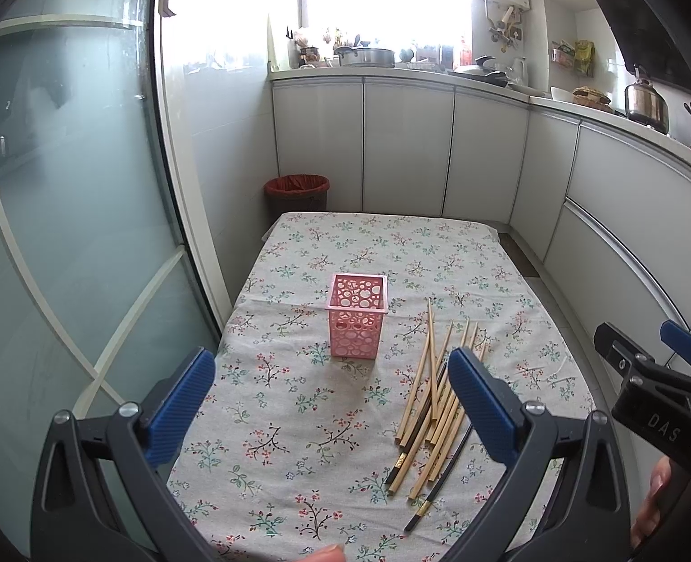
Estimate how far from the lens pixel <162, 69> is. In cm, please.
Around 23.3cm.

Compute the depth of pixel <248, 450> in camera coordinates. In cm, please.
Around 27.1cm.

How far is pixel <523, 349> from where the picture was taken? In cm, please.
Around 38.8cm.

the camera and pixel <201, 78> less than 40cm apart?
Nope.

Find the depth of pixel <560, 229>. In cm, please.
Around 84.6cm.

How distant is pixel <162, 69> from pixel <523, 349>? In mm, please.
Around 703mm.

